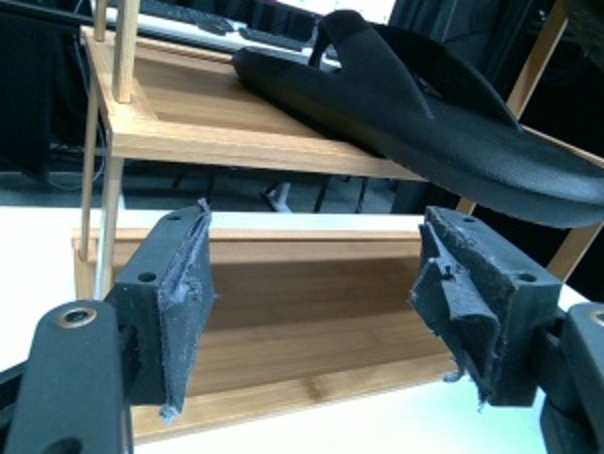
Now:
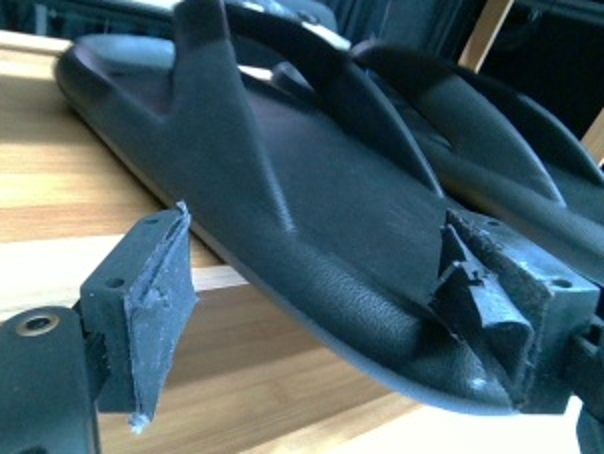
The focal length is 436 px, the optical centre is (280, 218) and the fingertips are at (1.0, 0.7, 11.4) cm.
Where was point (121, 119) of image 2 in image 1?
[297, 77]
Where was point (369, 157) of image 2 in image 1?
[465, 112]
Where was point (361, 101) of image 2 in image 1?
[460, 74]
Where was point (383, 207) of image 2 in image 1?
[480, 133]
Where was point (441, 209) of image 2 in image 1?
[523, 139]
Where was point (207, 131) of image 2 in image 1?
[369, 73]
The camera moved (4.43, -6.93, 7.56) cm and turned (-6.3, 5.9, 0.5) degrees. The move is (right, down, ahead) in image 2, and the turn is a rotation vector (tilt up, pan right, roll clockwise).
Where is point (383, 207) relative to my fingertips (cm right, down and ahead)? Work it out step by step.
In image 1: (480, 133)
Lens distortion: small
With the camera's turn undone = (480, 133) rotated by (6.3, -5.9, -0.5) degrees = (432, 85)
Parallax in y = 85 - 207 = -122 px
Pixels from centre = 85 - 218 = -133 px
Depth = (focal length * move down - pixels from centre * move ahead) / parallax = (436 * (-6.93) - (-133) * 7.56) / (-122) = (-3021.48 - (-1005.48)) / (-122) = -2016 / (-122) = 16.5 cm
Right of the camera = (x - centre x) * depth / focal length = (383 - 280) * 16.5 / 436 = 3.9 cm
Down from the camera = (y - centre y) * depth / focal length = (207 - 218) * 16.5 / 436 = -0.4 cm
From the fingertips = (right, down, depth) - fingertips = (3.9, -0.4, 16.5) - (1.0, 0.7, 11.4) = (2.9, -1.1, 5.1) cm
Between the fingers? no
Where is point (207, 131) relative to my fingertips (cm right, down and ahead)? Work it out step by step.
In image 1: (369, 73)
Lens distortion: small
With the camera's turn undone = (369, 73) rotated by (6.3, -5.9, -0.5) degrees = (324, 20)
Parallax in x = 324 - 207 = 117 px
Pixels from centre = 324 - 280 = 44 px
Depth = (focal length * move right - pixels from centre * move ahead) / parallax = (436 * 4.43 - 44 * 7.56) / 117 = (1931.48 - 332.64) / 117 = 1598.84 / 117 = 13.7 cm
Right of the camera = (x - centre x) * depth / focal length = (207 - 280) * 13.7 / 436 = -2.3 cm
Down from the camera = (y - centre y) * depth / focal length = (131 - 218) * 13.7 / 436 = -2.7 cm
From the fingertips = (right, down, depth) - fingertips = (-2.3, -2.7, 13.7) - (1.0, 0.7, 11.4) = (-3.3, -3.4, 2.3) cm
Between the fingers? no
